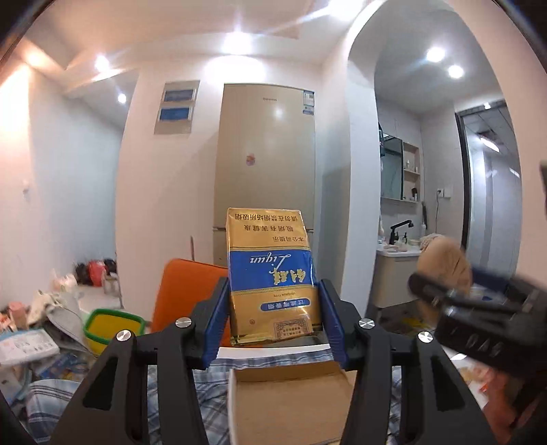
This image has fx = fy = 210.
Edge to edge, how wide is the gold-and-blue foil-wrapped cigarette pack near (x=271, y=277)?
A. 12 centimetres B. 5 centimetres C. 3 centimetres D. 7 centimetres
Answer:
B
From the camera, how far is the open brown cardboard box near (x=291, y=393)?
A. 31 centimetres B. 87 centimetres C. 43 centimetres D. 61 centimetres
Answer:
A
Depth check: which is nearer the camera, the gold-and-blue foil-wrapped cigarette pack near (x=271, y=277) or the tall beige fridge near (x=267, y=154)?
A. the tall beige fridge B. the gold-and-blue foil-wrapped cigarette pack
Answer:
B
